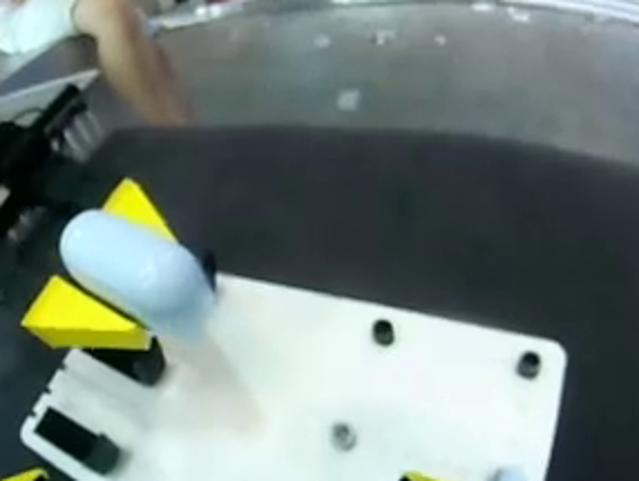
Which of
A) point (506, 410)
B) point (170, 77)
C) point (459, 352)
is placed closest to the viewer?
point (506, 410)

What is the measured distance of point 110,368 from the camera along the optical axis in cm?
27.1

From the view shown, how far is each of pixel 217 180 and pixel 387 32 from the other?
88.30 inches

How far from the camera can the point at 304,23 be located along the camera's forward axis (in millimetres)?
2648

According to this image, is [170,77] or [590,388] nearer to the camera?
[590,388]

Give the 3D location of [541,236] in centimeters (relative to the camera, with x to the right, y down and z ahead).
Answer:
(14.4, -0.7, 28.3)

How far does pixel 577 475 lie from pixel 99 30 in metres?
1.181

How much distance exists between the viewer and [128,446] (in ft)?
0.762

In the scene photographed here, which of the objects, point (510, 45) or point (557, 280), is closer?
point (557, 280)

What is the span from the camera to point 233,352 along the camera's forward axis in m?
0.263

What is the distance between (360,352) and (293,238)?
10.6 cm

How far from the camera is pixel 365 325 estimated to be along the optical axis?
25.8cm

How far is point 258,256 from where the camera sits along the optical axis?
31.9 cm

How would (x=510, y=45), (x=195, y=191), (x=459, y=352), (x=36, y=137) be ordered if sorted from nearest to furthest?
(x=36, y=137), (x=459, y=352), (x=195, y=191), (x=510, y=45)

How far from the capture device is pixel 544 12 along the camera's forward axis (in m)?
2.230

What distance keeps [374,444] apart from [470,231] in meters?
0.151

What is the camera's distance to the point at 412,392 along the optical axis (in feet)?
0.736

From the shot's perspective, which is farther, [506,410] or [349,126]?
[349,126]

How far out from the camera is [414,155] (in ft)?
1.182

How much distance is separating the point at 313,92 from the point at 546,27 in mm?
1310

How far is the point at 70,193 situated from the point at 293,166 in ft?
0.735

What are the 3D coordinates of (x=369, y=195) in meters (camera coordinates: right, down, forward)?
(0.036, -0.032, 0.338)

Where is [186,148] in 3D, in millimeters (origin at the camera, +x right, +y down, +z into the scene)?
(-125, -91, 440)
